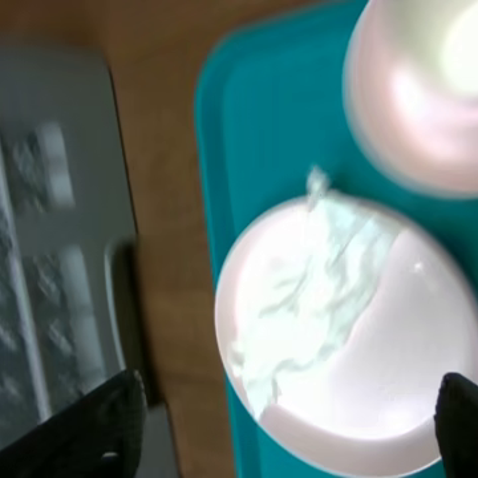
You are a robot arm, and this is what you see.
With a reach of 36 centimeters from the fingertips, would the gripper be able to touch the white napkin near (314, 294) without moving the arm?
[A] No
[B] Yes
B
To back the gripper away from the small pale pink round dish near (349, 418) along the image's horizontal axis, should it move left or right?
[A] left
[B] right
A
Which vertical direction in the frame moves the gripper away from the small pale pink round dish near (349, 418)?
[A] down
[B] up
B
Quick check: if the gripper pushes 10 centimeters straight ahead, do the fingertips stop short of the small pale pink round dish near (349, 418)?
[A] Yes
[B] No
A
